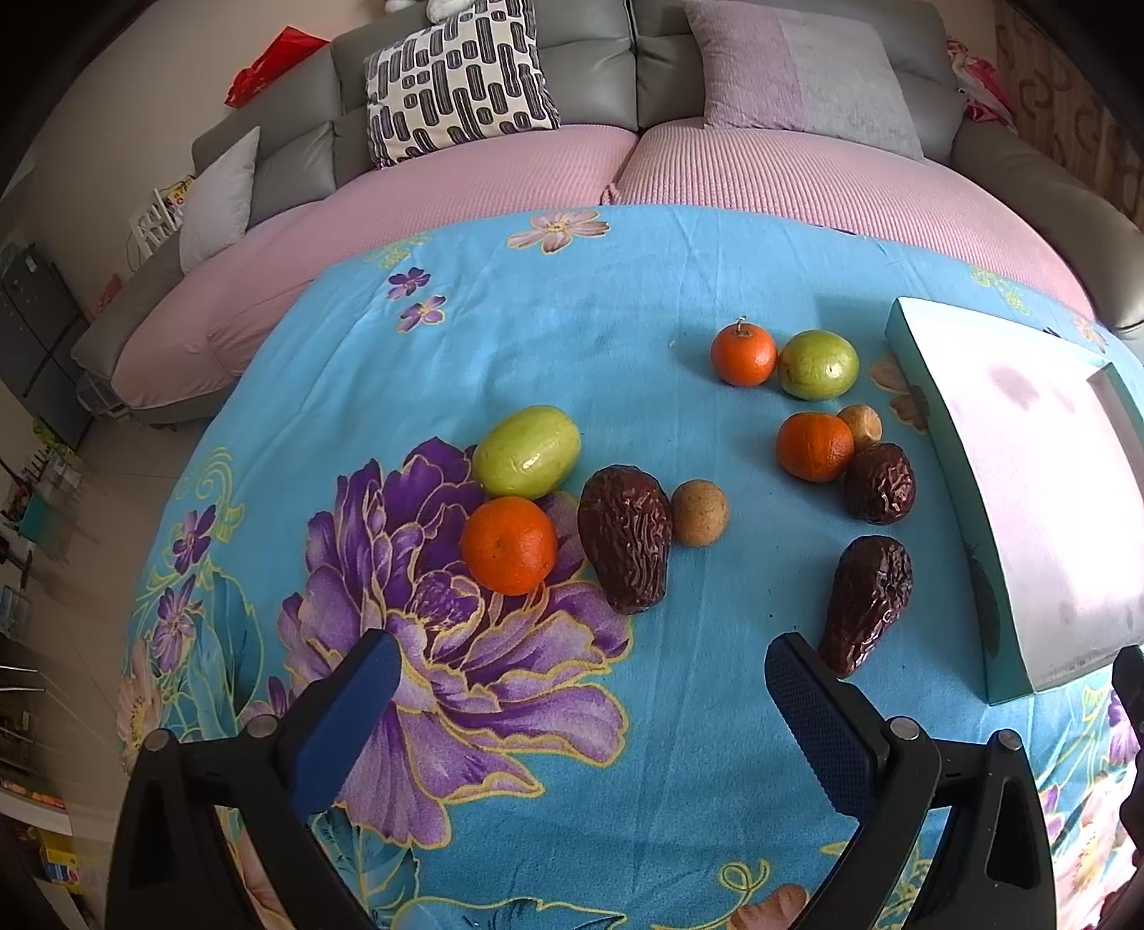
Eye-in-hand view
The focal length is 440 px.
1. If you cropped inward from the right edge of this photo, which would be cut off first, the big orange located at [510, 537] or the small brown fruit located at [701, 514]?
the small brown fruit
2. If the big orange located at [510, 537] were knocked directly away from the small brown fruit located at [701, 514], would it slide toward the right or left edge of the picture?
left
